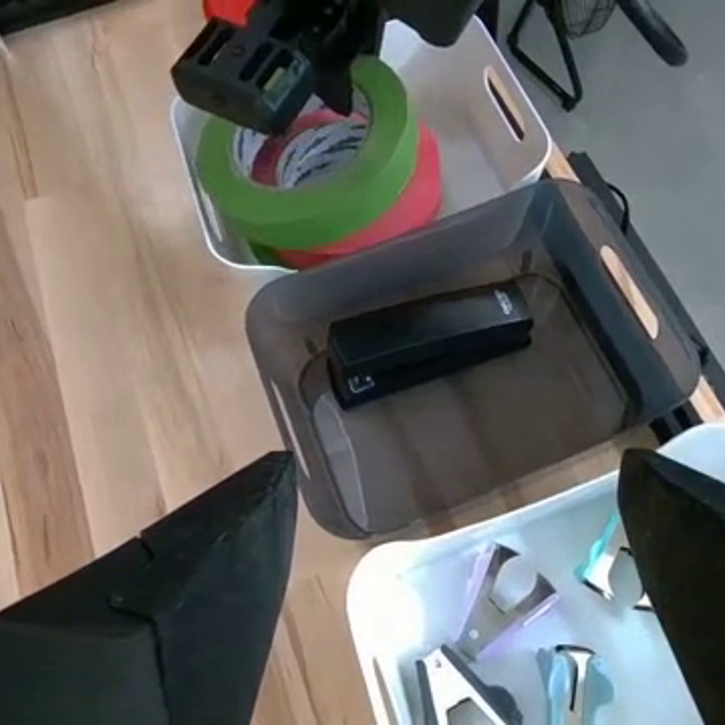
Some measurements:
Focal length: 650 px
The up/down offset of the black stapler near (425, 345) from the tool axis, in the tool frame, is 6.0 centimeters down.
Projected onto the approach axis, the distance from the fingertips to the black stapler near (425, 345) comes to 24.1 centimeters.
